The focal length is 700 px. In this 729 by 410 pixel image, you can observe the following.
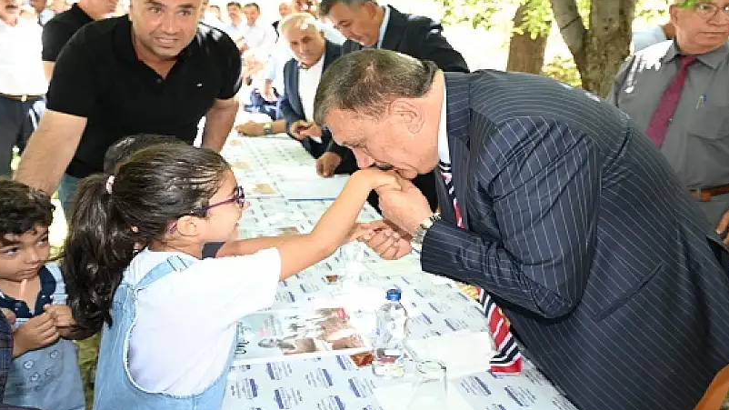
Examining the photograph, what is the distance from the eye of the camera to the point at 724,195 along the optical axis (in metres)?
3.08

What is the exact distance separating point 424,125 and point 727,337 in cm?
89

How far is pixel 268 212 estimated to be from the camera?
325 cm

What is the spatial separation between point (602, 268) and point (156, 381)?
3.35 feet

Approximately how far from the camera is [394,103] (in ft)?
5.34

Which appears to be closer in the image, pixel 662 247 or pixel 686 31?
pixel 662 247

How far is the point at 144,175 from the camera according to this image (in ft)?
5.26

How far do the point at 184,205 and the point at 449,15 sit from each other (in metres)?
4.04

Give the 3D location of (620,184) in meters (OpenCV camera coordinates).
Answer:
(0.58, -0.05, 1.55)

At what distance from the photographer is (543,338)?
1624 millimetres

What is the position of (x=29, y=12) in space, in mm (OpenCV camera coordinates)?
(-3613, -2087, 7717)

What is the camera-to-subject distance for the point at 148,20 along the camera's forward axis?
2.90 metres

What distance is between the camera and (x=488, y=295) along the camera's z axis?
1.83 m

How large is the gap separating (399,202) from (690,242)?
71cm

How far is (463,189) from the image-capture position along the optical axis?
1.68m

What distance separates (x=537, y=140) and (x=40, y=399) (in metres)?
1.61

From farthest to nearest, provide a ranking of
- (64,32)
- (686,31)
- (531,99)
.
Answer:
(64,32) > (686,31) > (531,99)

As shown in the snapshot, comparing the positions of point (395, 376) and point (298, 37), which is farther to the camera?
point (298, 37)

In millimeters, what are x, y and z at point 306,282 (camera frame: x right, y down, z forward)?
(-190, 256, 2357)

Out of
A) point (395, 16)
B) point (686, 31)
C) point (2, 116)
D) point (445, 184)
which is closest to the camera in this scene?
point (445, 184)

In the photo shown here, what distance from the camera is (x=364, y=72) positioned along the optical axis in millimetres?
1630

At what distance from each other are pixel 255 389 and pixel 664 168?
1.12 m

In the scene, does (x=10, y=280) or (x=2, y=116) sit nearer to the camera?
(x=10, y=280)
